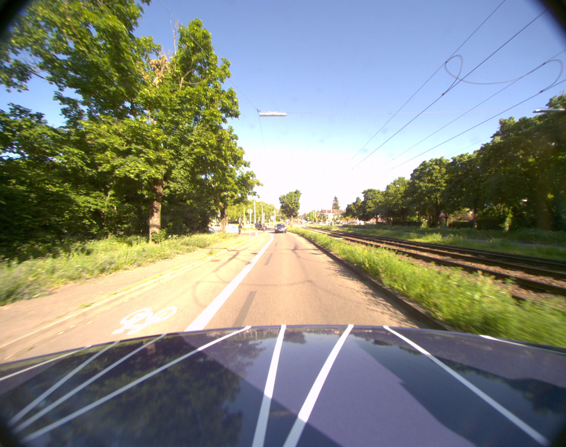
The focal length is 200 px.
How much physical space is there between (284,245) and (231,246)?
3874 millimetres

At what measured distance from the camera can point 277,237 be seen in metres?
22.8

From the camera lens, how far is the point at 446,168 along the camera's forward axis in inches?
1114

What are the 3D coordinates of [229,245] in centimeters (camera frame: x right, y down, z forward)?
(-399, 146, 1463)

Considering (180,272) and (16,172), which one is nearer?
(180,272)

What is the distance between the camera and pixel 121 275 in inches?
244

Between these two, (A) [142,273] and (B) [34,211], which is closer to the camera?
(A) [142,273]

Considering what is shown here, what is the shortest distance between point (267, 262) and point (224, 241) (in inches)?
386

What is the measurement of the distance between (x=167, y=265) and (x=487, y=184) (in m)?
27.1

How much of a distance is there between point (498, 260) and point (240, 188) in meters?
18.9

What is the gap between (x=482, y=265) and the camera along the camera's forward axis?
24.4 ft

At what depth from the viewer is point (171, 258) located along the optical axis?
844cm

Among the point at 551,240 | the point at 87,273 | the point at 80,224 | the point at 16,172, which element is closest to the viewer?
the point at 87,273

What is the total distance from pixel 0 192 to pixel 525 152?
37.1 metres

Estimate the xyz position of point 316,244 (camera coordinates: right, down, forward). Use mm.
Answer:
(2274, 1339, 13789)

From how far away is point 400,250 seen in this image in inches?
492

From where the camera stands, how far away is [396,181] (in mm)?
46813

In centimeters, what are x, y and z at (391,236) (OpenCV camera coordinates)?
(1034, 105, 1908)

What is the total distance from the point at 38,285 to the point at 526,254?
664 inches

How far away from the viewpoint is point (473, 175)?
76.3 feet

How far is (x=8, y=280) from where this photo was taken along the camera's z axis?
4.43 metres

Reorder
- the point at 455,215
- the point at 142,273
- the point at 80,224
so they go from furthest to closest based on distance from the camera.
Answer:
1. the point at 455,215
2. the point at 80,224
3. the point at 142,273
